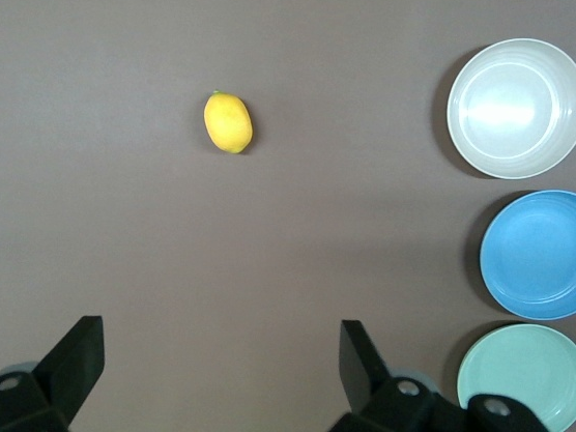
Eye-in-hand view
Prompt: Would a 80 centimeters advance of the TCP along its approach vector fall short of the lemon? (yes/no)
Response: No

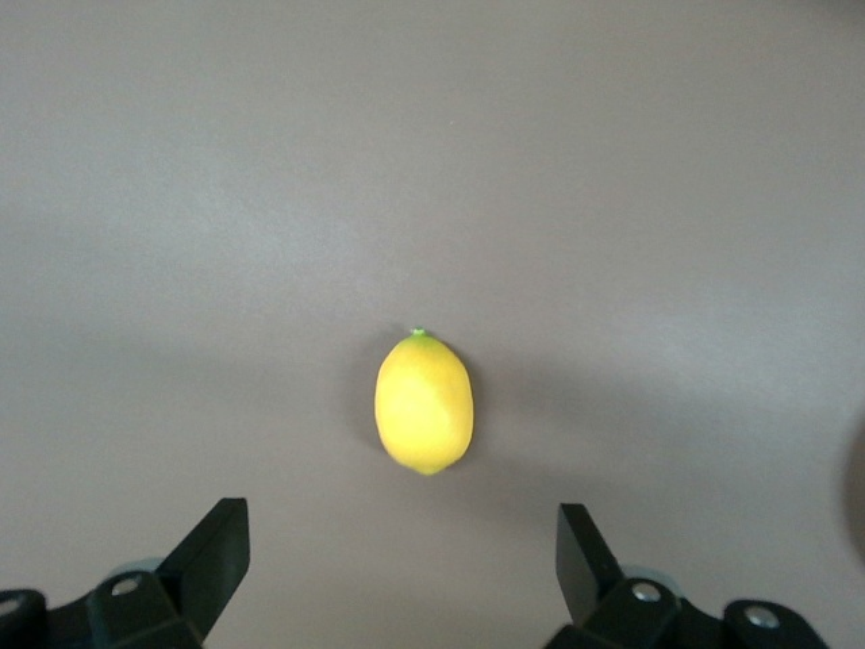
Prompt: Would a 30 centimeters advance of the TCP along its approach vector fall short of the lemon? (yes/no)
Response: No

